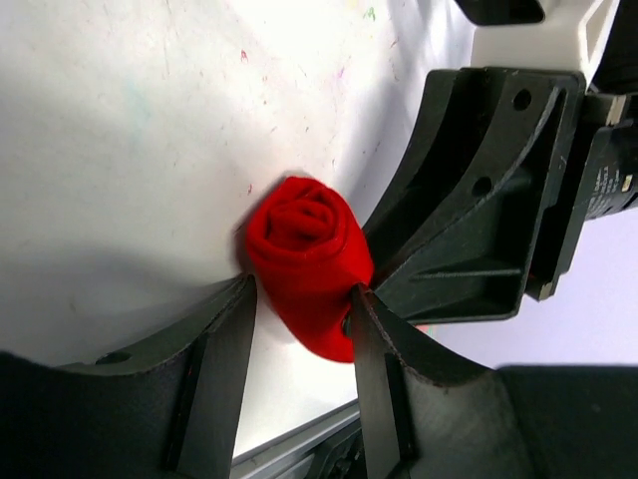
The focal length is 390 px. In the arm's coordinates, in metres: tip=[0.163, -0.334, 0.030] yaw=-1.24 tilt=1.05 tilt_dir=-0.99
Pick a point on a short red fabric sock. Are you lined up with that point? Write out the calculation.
Short red fabric sock: at (306, 246)
Going straight down, the gripper lands at: (302, 288)
Gap right in the image ≈ 0.001 m
Gap up in the image ≈ 0.021 m
Image right, in the arm's axes = (cos(yaw), sin(yaw)) = (cos(-1.24), sin(-1.24)) = (0.325, -0.946)
Image up, in the arm's axes = (-sin(yaw), cos(yaw)) = (0.946, 0.325)
Move = gap right × image right + gap up × image up = 0.001 × (0.325, -0.946) + 0.021 × (0.946, 0.325) = (0.020, 0.006) m
Goal = tip + move = (0.163, -0.334) + (0.020, 0.006) = (0.183, -0.328) m
Length of the move = √(0.020² + 0.006²) = 0.021 m
Lined up (within 0.02 m)? 0.021 ≥ 0.02, so no
